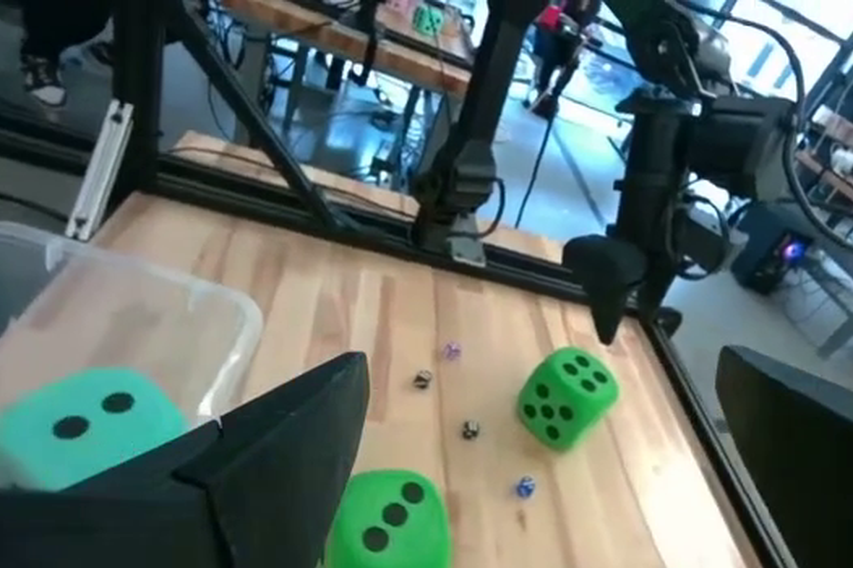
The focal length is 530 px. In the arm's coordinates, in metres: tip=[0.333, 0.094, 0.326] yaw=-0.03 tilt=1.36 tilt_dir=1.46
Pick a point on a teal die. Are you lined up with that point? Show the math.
Teal die: pixel (99, 416)
Going straight down, the gripper lands: below the picture
Offset right in the picture ≈ -0.188 m
Offset up in the picture ≈ 0.144 m
Picture right, in the arm's axes = (cos(yaw), sin(yaw)) = (cos(-0.03), sin(-0.03)) = (1.000, -0.030)
Picture up, in the arm's axes = (-sin(yaw), cos(yaw)) = (0.030, 1.000)
Move = offset right * picture right + offset up * picture up = -0.188 * (1.000, -0.030) + 0.144 * (0.030, 1.000) = (-0.184, 0.150) m
Target = tip + move = (0.333, 0.094) + (-0.184, 0.150) = (0.149, 0.244) m
Distance to move = sqrt((-0.184)^2 + 0.150^2) = 0.237 m
Lined up (within 0.02 m)? 0.237 >= 0.02, so no
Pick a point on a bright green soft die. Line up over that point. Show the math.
Bright green soft die: pixel (568, 395)
Going straight down, the gripper lands: below the picture
Offset right in the picture ≈ 0.153 m
Offset up in the picture ≈ 0.306 m
Picture right, in the arm's axes = (cos(yaw), sin(yaw)) = (cos(-0.03), sin(-0.03)) = (1.000, -0.030)
Picture up, in the arm's axes = (-sin(yaw), cos(yaw)) = (0.030, 1.000)
Move = offset right * picture right + offset up * picture up = 0.153 * (1.000, -0.030) + 0.306 * (0.030, 1.000) = (0.162, 0.301) m
Target = tip + move = (0.333, 0.094) + (0.162, 0.301) = (0.495, 0.395) m
Distance to move = sqrt(0.162^2 + 0.301^2) = 0.342 m
Lined up to begin with (within 0.02 m)? 0.342 >= 0.02, so no
